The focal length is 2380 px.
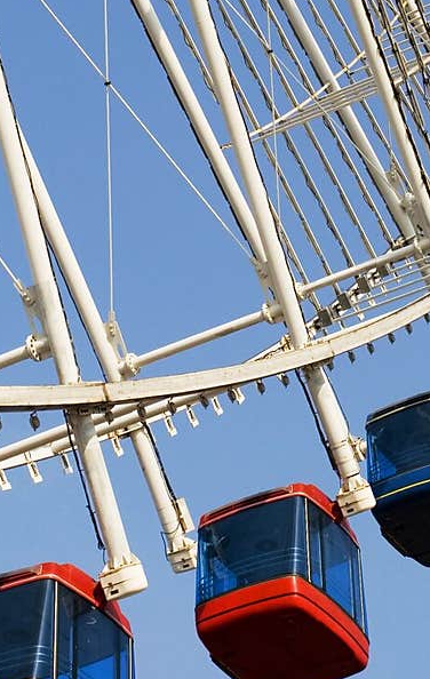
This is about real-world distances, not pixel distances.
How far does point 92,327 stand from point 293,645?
4834mm

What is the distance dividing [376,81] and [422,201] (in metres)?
1.33

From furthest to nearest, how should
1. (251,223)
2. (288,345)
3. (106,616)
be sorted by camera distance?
(251,223), (288,345), (106,616)

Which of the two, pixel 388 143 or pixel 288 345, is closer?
pixel 288 345

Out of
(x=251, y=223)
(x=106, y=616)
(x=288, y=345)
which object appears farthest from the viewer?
(x=251, y=223)

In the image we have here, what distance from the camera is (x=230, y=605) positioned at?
20.8 meters

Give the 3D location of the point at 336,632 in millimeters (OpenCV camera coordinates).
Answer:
(1069, 2563, 21102)

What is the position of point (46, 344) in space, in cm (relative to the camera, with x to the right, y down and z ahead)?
(-141, 4, 2007)

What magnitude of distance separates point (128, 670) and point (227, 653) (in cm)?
174

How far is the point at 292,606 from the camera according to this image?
20.6 metres

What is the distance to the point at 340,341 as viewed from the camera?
2228 cm

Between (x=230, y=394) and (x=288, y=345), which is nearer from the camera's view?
(x=288, y=345)

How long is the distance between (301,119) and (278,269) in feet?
27.2

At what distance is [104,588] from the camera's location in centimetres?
1891

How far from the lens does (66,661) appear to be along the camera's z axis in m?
18.6

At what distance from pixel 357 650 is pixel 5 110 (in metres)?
6.10

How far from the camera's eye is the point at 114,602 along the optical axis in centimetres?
1919

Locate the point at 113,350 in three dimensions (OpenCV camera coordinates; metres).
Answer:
(-1.04, 0.11, 24.50)

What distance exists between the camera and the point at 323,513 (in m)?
21.7

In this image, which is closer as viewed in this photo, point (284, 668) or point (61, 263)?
point (284, 668)

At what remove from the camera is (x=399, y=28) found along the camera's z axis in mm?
31369

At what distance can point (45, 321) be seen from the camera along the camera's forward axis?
18347mm

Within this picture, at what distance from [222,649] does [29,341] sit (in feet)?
10.9
